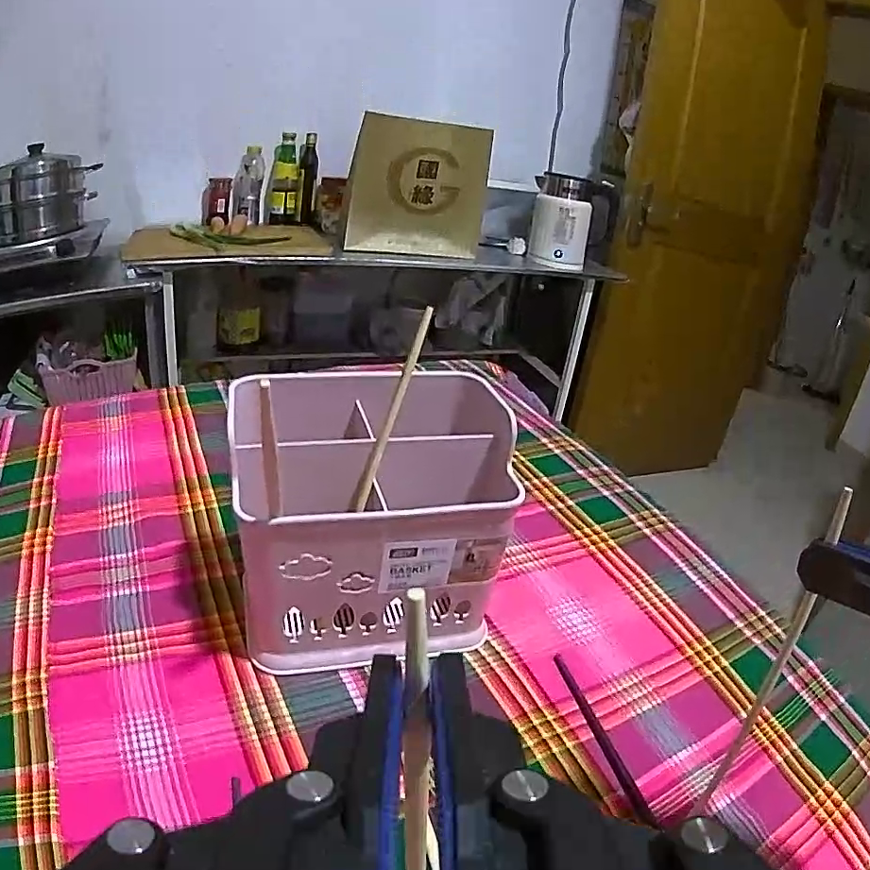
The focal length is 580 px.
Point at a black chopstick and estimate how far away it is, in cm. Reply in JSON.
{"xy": [607, 747], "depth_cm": 29.9}
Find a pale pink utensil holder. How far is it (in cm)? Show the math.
Pixel: (329, 572)
Endpoints: (239, 527), (517, 508)
Size in the image = sqrt((517 - 239)**2 + (527 - 508)**2) = 279 px
Real size ~ 13.6 cm
Distance = focal length * real size / size in the image = 580 * 13.6 / 279 = 28.3 cm
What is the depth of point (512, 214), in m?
1.39
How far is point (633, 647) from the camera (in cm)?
36.6
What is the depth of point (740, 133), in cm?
124.0
